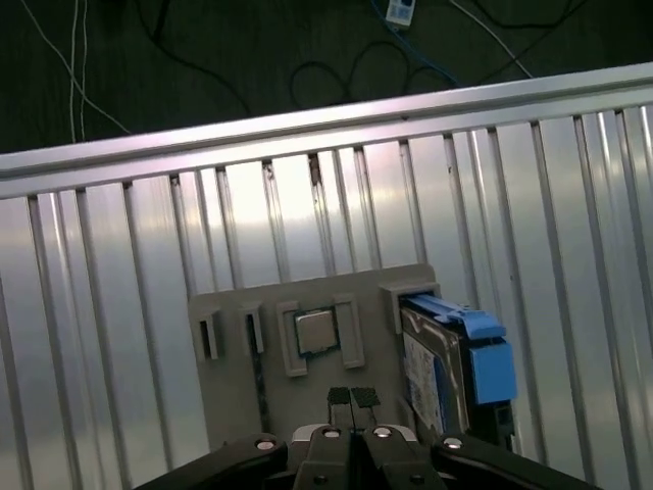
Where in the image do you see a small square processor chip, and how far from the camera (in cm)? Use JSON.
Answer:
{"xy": [314, 330], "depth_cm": 33.0}

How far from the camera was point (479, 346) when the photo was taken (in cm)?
19.3

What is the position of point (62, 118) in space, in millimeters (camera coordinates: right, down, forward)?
(-764, -382, 1171)

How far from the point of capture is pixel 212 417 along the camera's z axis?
33.6cm

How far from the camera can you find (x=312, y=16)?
1.194 metres

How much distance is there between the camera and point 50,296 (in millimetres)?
339

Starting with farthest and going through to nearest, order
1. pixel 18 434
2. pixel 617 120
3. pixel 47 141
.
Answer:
pixel 47 141
pixel 617 120
pixel 18 434

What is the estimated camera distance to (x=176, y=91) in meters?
1.181

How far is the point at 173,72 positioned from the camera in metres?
1.181

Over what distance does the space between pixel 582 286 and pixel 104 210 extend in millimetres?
422

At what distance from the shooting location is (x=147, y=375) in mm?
341

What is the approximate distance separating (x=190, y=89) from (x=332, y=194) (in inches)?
40.01

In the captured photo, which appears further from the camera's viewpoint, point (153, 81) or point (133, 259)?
point (153, 81)

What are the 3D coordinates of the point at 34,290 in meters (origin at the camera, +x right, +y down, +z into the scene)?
(-0.245, 0.034, 0.338)

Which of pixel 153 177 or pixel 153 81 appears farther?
pixel 153 81

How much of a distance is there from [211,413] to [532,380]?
27.9 centimetres

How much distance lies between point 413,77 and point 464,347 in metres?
1.186

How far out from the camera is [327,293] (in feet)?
1.111
